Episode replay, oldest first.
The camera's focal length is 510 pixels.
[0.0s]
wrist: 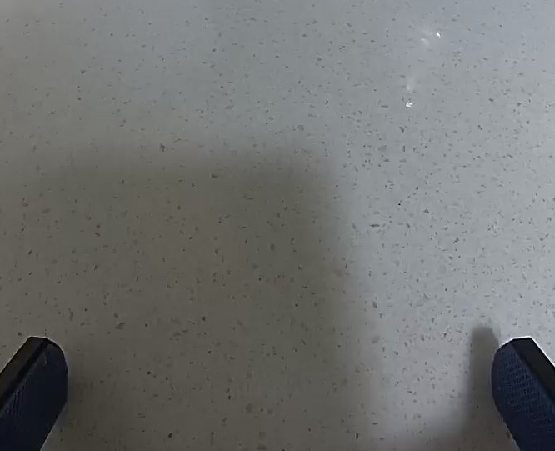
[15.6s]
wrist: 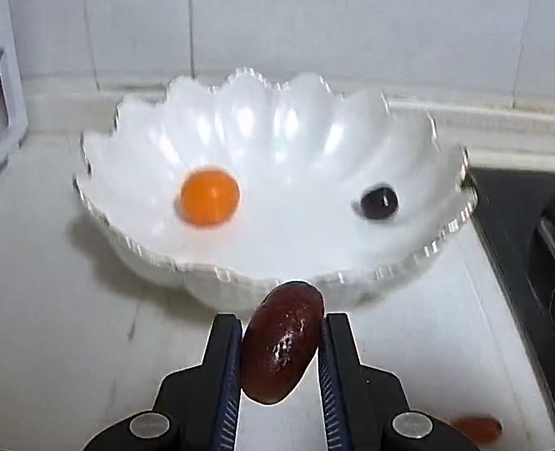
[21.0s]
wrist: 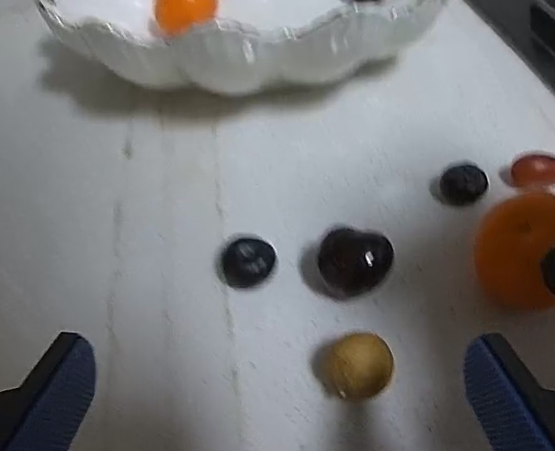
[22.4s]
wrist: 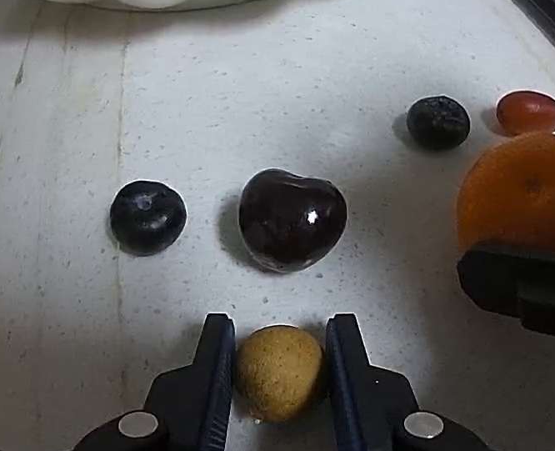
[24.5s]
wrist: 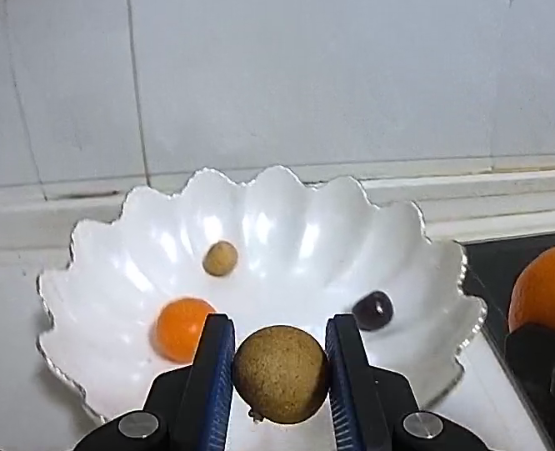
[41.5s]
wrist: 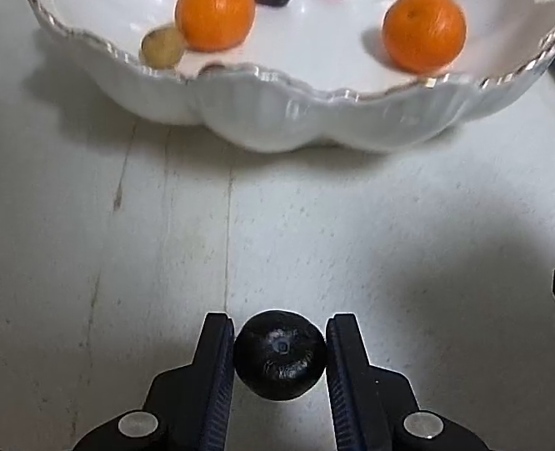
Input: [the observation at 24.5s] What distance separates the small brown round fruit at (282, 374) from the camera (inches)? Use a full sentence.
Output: Measured from the camera, the small brown round fruit at (282, 374) is 4.2 inches away.
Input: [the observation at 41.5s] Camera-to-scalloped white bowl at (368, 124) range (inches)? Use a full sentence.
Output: The distance from the camera to the scalloped white bowl at (368, 124) is 7.1 inches.
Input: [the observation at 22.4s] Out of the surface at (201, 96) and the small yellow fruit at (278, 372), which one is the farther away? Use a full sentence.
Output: Between the surface at (201, 96) and the small yellow fruit at (278, 372), the more distant from the lens is the surface at (201, 96).
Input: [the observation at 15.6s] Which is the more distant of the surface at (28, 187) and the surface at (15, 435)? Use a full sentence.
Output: From the camera's viewpoint, the farther of the surface at (28, 187) and the surface at (15, 435) is the surface at (28, 187).
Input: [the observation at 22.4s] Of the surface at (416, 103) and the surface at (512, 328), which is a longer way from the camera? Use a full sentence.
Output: Given the surface at (416, 103) and the surface at (512, 328), the farther one from the lens is the surface at (416, 103).
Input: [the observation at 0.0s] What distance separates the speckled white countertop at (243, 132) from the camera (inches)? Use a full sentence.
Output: The camera sees the speckled white countertop at (243, 132) at a depth of 6.2 inches.
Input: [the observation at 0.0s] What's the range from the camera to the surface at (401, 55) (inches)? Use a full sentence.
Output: The surface at (401, 55) appears at a camera distance of 7.0 inches.
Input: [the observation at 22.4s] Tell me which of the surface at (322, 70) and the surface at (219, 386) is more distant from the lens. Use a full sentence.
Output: Of the surface at (322, 70) and the surface at (219, 386), the more distant from the viewpoint is the surface at (322, 70).
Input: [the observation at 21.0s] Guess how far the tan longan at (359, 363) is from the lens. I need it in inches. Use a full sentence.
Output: The camera is separated from the tan longan at (359, 363) by 6.2 inches.
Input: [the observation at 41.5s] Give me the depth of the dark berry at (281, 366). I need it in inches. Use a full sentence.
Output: The camera sees the dark berry at (281, 366) at a depth of 4.5 inches.
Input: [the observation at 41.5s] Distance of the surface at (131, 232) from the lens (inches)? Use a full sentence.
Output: The camera is separated from the surface at (131, 232) by 8.0 inches.
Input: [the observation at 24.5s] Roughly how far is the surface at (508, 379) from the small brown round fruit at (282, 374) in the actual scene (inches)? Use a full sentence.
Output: The direct distance between the surface at (508, 379) and the small brown round fruit at (282, 374) works out to 11.2 inches.
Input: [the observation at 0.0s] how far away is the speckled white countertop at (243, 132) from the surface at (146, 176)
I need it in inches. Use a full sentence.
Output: distance from the surface at (146, 176) to the speckled white countertop at (243, 132) is roughly 1.3 inches
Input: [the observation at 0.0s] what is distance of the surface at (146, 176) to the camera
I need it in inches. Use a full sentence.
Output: The distance between the lens and the surface at (146, 176) is 5.8 inches.
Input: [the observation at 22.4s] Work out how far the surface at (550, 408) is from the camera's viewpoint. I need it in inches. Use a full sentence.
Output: The depth of the surface at (550, 408) is 4.7 inches.
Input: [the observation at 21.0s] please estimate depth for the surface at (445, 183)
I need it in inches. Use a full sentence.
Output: The range from the camera to the surface at (445, 183) is 8.7 inches.
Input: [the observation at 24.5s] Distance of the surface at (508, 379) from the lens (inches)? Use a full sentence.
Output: From the lens, the surface at (508, 379) is about 12.8 inches away.
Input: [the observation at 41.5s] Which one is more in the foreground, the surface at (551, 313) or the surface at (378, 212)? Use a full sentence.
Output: Between the surface at (551, 313) and the surface at (378, 212), the one more in the foreground is the surface at (551, 313).
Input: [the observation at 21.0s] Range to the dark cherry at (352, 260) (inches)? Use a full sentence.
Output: Looking through the camera, the dark cherry at (352, 260) is about 7.3 inches away.
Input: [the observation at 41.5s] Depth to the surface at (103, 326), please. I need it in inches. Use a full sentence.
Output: From the lens, the surface at (103, 326) is about 6.8 inches away.
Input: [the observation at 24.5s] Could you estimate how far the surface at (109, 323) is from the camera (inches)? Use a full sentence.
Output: Seen from the camera, the surface at (109, 323) lies at a depth of 13.4 inches.
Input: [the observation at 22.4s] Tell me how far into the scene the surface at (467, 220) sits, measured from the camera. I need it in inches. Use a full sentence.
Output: The depth of the surface at (467, 220) is 5.1 inches.
